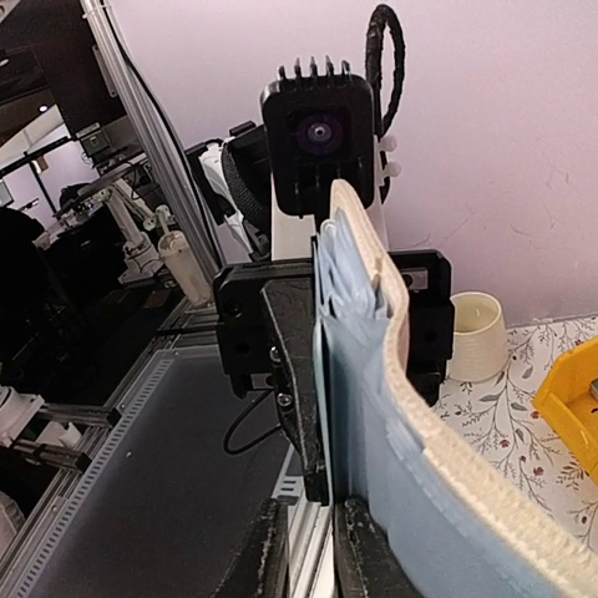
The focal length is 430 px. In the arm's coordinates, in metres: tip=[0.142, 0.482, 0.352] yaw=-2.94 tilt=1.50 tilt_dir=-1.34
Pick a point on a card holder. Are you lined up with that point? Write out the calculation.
Card holder: at (427, 497)
Spot straight below the gripper: below the image
Gap right in the image ~ 0.029 m
Gap up in the image ~ -0.025 m, after correcting for the viewing angle (in raw pixels, the point is above the landing spot)
Image right, in the arm's axes = (cos(yaw), sin(yaw)) = (cos(-2.94), sin(-2.94)) = (-0.980, -0.200)
Image up, in the arm's axes = (-sin(yaw), cos(yaw)) = (0.200, -0.980)
Move = gap right * image right + gap up * image up = 0.029 * (-0.980, -0.200) + (-0.025) * (0.200, -0.980) = (-0.033, 0.019) m
Target = tip + move = (0.142, 0.482) + (-0.033, 0.019) = (0.109, 0.501) m
Distance to move = sqrt((-0.033)**2 + 0.019**2) = 0.038 m
Lined up (within 0.02 m)? 0.038 >= 0.02, so no
